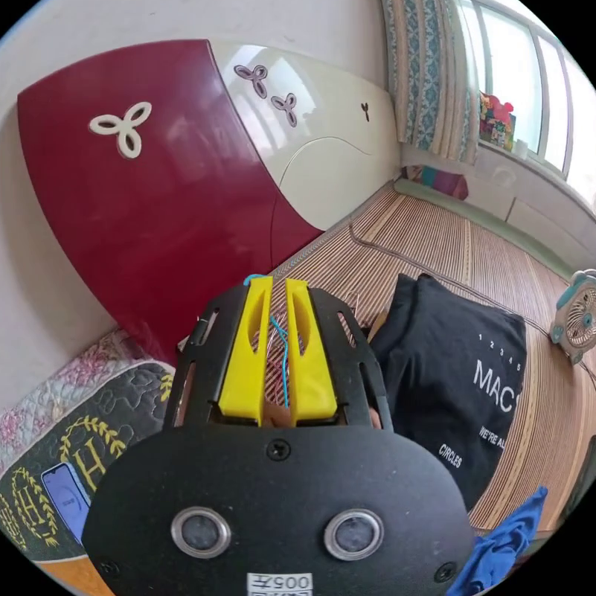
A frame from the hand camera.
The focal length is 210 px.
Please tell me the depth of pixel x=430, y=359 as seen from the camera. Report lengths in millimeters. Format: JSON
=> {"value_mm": 273}
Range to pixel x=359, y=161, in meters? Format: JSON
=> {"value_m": 0.811}
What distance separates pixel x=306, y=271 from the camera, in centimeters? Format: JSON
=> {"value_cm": 74.3}
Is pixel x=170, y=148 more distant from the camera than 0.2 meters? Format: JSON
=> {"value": true}
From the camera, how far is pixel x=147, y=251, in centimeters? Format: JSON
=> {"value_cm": 32.5}
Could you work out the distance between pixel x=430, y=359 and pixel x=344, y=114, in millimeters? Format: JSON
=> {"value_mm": 880}
